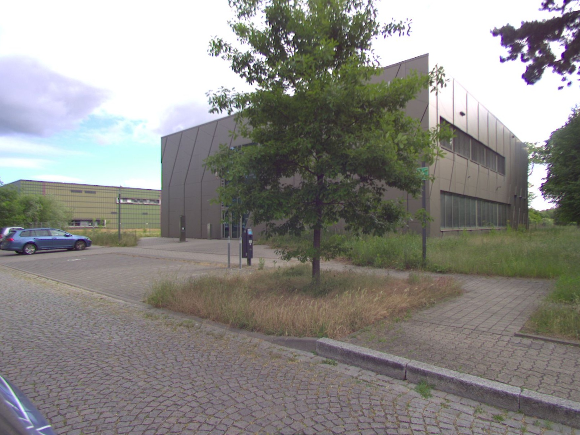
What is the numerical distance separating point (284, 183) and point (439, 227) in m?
14.4

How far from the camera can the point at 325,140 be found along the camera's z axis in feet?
21.3

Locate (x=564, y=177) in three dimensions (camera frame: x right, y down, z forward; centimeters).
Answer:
(3208, -453, 4122)

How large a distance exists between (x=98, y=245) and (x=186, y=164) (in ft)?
33.1

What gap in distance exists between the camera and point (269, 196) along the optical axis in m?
6.68

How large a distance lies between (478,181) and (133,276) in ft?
75.9

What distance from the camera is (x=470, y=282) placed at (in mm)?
8679

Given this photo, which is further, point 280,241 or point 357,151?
point 280,241

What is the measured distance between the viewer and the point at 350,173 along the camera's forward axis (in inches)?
257

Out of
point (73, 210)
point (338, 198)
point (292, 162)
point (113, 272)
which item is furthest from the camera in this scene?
point (73, 210)

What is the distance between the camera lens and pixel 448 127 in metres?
7.01

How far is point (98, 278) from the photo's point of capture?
11.7 meters

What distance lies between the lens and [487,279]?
361 inches

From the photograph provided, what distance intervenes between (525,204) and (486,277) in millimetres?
36799

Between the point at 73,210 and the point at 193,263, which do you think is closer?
the point at 193,263

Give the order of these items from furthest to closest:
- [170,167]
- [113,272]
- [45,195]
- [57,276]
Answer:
[45,195] → [170,167] → [113,272] → [57,276]

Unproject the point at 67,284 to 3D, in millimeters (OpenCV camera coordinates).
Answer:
(-6424, 1885, 10684)

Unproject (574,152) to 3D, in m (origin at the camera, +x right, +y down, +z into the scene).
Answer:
(31.53, -6.99, 39.12)

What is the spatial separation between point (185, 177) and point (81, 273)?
2173 cm

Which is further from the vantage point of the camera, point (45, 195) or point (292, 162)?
point (45, 195)

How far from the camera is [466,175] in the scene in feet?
76.0

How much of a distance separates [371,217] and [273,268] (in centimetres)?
475

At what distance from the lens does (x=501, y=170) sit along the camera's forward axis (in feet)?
102
